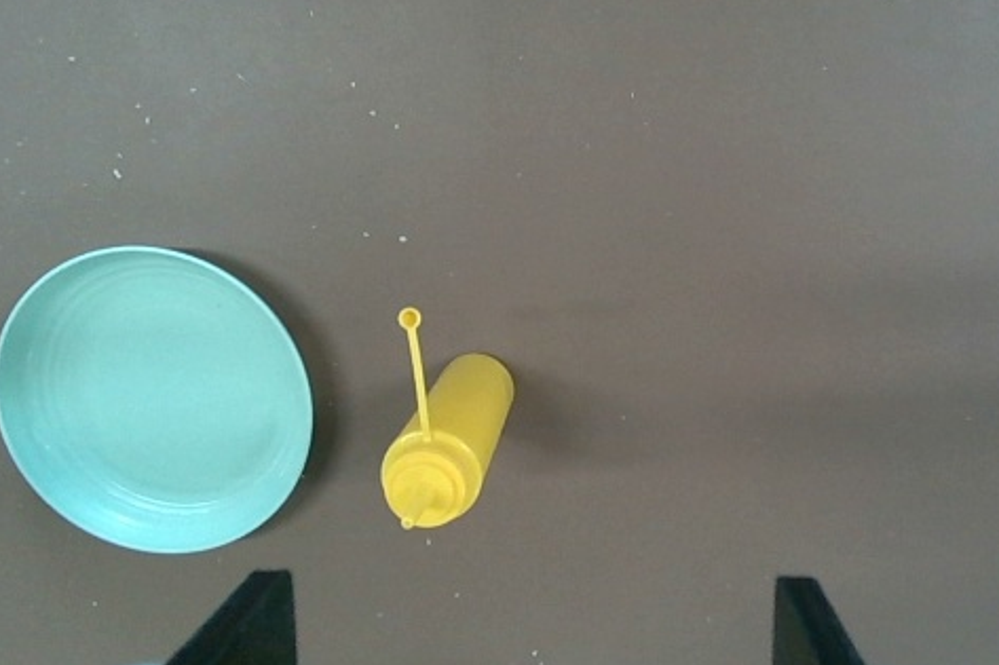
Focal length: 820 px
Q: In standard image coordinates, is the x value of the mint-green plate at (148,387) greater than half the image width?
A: No
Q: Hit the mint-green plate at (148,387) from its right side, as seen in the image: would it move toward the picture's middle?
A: No
